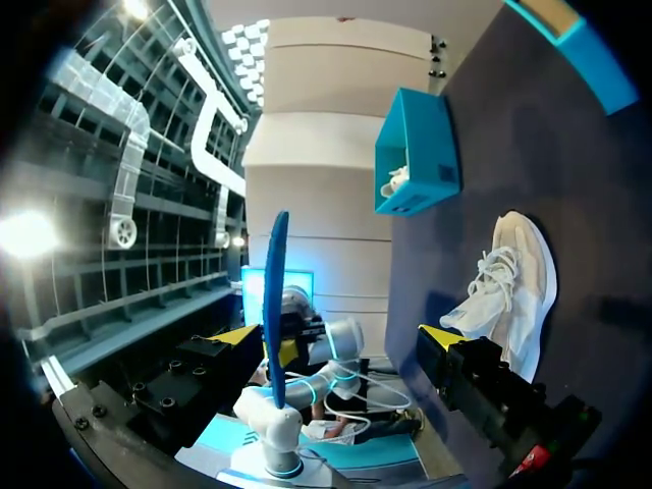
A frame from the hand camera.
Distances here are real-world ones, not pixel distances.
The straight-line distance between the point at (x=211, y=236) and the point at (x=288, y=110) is 537.4 cm.
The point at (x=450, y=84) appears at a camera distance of 40.1 cm.
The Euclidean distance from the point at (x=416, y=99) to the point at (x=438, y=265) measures 46.7 cm.
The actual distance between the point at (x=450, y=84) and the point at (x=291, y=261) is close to 195.9 cm.
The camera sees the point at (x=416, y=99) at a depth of 44.4 cm.
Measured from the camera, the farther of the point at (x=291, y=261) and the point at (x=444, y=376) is the point at (x=291, y=261).
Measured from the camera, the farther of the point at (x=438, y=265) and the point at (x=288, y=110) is the point at (x=288, y=110).
